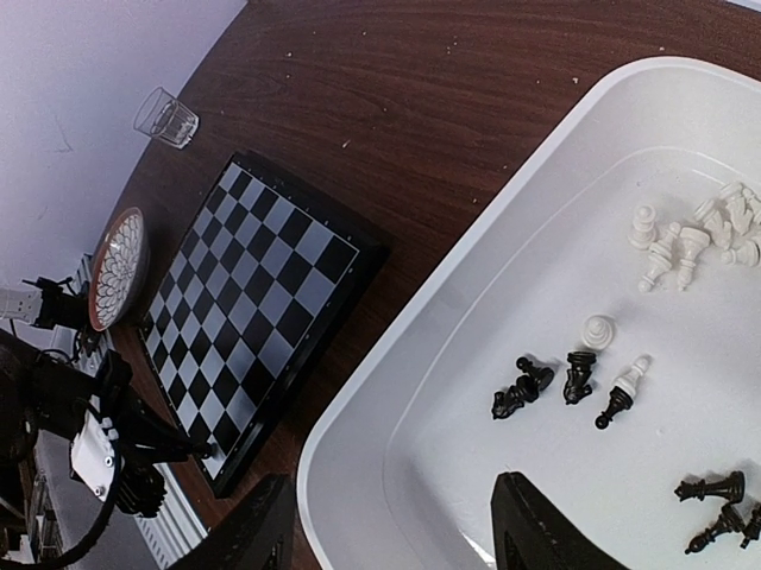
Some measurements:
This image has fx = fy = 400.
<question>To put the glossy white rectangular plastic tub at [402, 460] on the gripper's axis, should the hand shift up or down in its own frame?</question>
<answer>down</answer>
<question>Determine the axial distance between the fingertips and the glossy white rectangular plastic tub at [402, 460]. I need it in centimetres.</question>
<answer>12.0 centimetres</answer>
